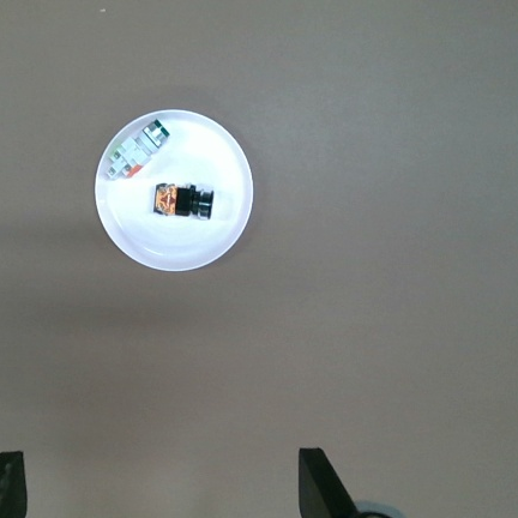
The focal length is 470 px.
How far am I from the plate at (x=202, y=155), measured at the fingertips (mm)?

Approximately 435 millimetres

